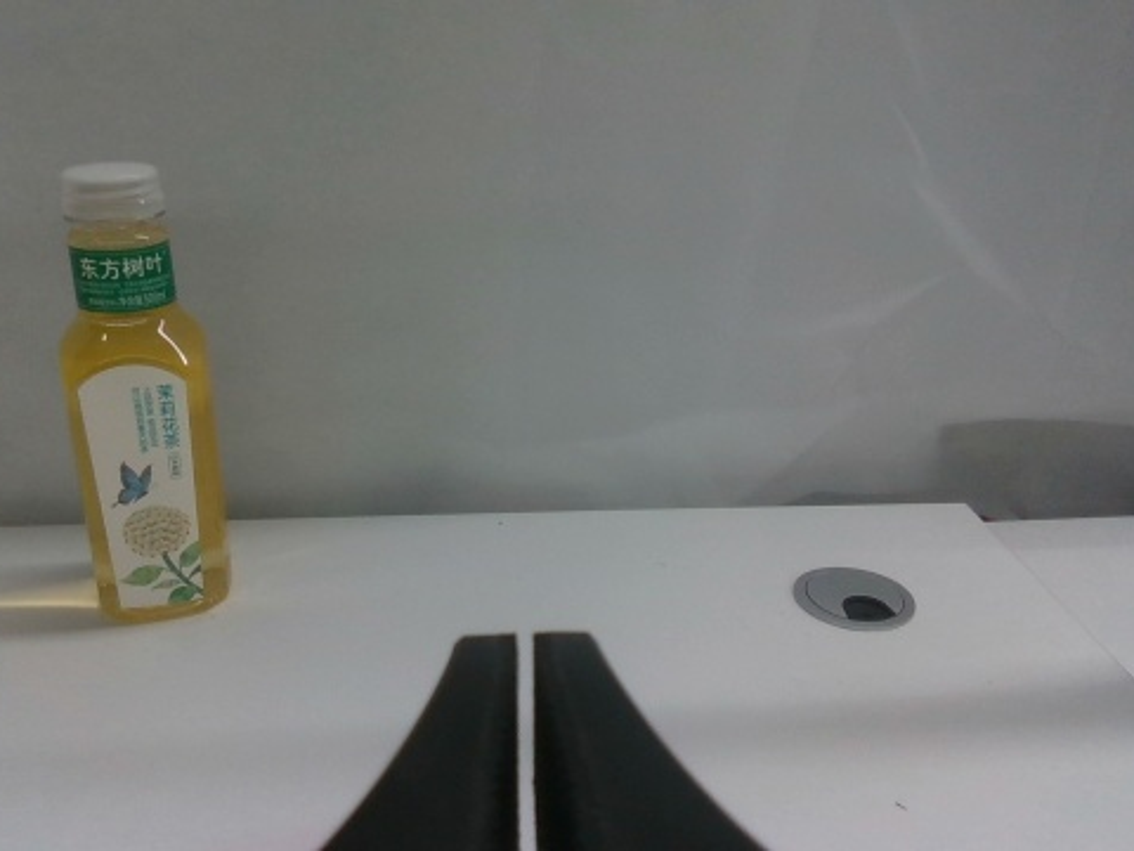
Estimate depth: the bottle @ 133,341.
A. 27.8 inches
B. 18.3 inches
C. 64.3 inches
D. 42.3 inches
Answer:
B. 18.3 inches
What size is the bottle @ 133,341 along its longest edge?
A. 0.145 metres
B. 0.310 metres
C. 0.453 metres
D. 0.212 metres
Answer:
D. 0.212 metres
